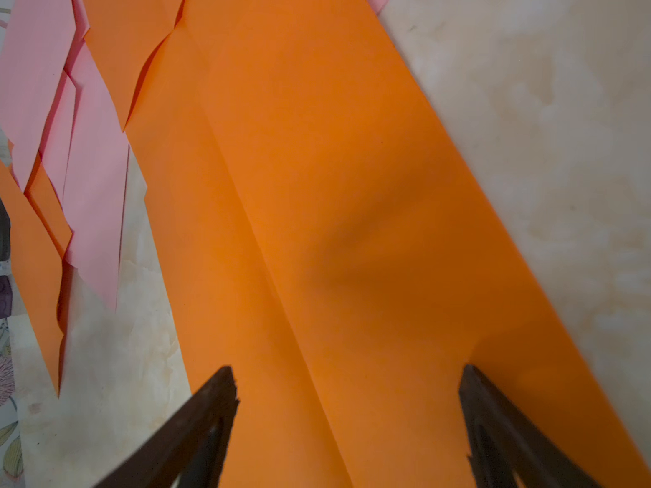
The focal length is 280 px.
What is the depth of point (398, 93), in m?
0.105
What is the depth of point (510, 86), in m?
0.088
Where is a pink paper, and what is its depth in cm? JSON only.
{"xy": [40, 31], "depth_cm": 34.5}
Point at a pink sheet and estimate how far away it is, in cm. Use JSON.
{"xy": [56, 137], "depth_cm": 32.4}
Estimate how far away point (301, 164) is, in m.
0.129
